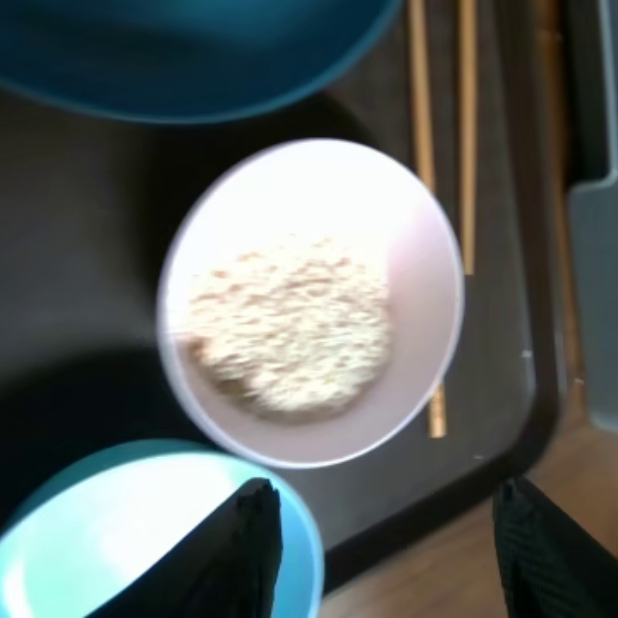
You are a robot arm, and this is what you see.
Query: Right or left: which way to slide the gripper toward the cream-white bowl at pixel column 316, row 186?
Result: The lateral correction needed for the cream-white bowl at pixel column 316, row 186 is to the left.
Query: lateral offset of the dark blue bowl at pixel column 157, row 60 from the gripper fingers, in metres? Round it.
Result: Seen from the wrist camera, the dark blue bowl at pixel column 157, row 60 is offset from the fingertips by 0.08 metres to the left.
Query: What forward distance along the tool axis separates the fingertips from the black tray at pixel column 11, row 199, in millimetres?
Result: Measured along the approach axis, the fingertips are short of the black tray at pixel column 11, row 199 by 112 millimetres.
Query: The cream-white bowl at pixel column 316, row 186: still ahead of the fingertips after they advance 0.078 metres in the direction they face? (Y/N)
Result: Y
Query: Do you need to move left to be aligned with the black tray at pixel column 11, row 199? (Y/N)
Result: Y
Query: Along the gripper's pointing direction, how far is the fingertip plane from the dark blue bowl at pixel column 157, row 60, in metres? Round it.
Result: The gripper's remaining advance to be level with the dark blue bowl at pixel column 157, row 60 is 0.14 metres.
